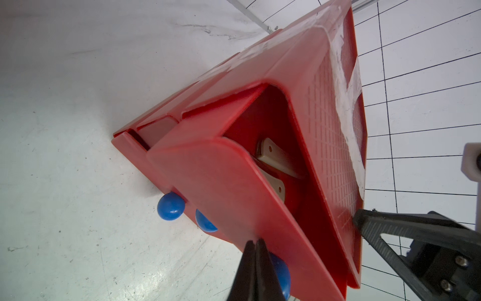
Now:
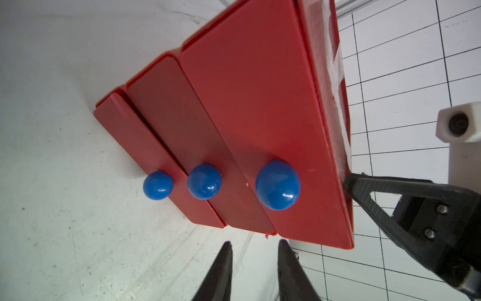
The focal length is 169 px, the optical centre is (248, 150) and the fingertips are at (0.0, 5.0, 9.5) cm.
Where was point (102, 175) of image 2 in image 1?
[122, 195]
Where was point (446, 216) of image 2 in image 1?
[466, 271]
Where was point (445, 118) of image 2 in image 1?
[472, 152]
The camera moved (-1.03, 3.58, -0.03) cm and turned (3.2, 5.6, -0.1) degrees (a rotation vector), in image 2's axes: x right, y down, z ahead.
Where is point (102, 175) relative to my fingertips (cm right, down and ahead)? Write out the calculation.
Match in image 1: (122, 195)
Lens distortion: small
Corrected for the turn = (122, 195) rotated by (-3.2, -5.6, 0.1) degrees = (91, 209)
Disparity in y = 209 − 175 = 34 px
Pixels from centre = 209 − 150 = 59 px
Depth = (focal length × move down − pixels from centre × move ahead) ÷ disparity = (169 × 3.58 − 59 × (-0.03)) ÷ 34 = (605.02 − (-1.77)) ÷ 34 = 606.79 ÷ 34 = 17.8 cm
Right of the camera ≈ -15.5 cm
Down from the camera ≈ 2.4 cm
Offset = (right, down, depth) − fingertips = (-15.5, 2.4, 17.8) − (0.0, 5.0, 9.5) = (-15.5, -2.6, 8.3) cm
Between the fingers? no
